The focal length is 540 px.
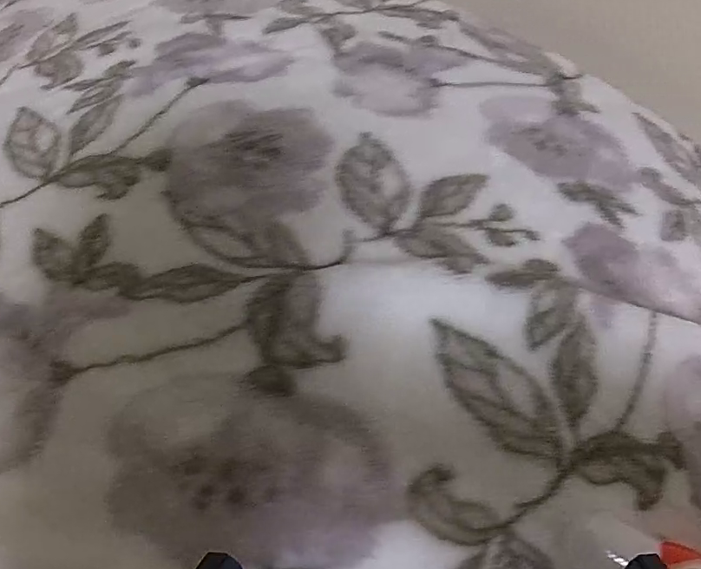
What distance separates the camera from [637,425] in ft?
0.490

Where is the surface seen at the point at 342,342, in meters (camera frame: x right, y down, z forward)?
(-0.002, 0.017, 0.153)

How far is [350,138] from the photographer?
0.677 feet

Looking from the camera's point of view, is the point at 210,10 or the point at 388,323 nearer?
the point at 388,323

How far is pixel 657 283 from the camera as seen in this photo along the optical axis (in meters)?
0.187

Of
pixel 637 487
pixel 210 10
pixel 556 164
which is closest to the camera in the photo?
pixel 637 487

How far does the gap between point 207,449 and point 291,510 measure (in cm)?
2.7

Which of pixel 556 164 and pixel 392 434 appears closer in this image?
pixel 392 434

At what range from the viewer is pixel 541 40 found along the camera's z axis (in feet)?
0.957

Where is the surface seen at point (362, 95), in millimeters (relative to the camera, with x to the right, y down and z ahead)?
(3, -83, 225)

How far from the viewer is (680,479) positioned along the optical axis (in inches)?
5.51

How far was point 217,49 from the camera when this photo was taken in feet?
0.779

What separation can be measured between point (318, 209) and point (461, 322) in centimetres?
6.2

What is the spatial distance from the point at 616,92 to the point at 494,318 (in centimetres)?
19.6

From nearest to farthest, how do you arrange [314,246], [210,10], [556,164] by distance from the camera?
[314,246] < [556,164] < [210,10]

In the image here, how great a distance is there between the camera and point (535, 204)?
200 millimetres

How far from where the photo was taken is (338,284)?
6.47 inches

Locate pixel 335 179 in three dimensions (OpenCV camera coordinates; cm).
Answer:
(-0.6, -3.8, 19.1)

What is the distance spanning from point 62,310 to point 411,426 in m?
0.112

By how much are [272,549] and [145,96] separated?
18.9cm

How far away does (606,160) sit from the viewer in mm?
227

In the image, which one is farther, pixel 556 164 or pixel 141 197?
pixel 556 164

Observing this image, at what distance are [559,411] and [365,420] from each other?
0.060 meters
